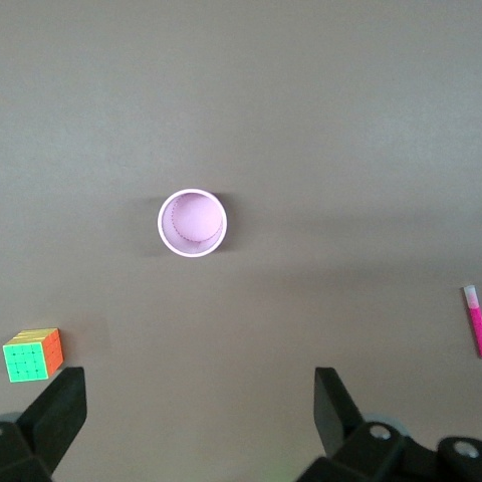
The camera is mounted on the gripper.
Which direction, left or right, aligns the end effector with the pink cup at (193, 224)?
left
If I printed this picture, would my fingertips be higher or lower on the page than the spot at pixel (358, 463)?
higher
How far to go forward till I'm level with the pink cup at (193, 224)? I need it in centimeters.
44.0 centimeters
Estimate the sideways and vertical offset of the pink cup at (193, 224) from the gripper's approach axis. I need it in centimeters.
3.9 centimeters to the left and 5.6 centimeters up
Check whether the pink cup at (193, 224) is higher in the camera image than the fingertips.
yes
